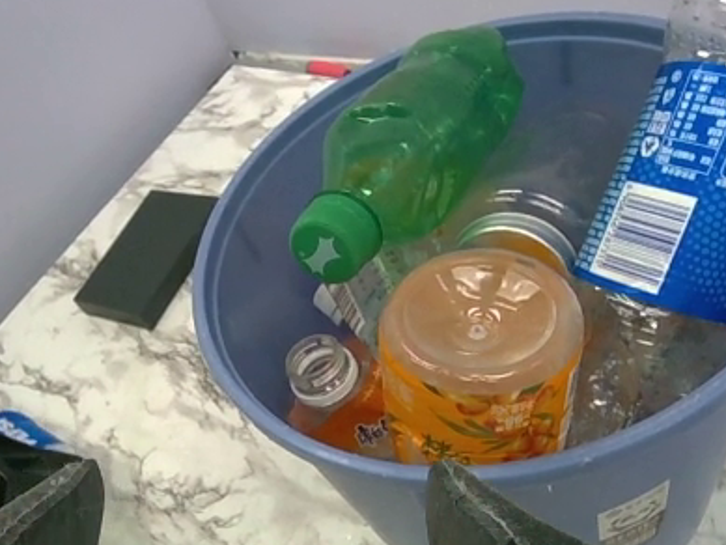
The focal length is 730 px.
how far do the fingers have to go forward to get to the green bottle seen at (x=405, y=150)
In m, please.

0.169

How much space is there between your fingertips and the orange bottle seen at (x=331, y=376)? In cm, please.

17.3

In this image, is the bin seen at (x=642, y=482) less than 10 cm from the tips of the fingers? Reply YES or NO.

NO

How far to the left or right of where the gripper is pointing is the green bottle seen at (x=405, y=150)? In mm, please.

right: 52

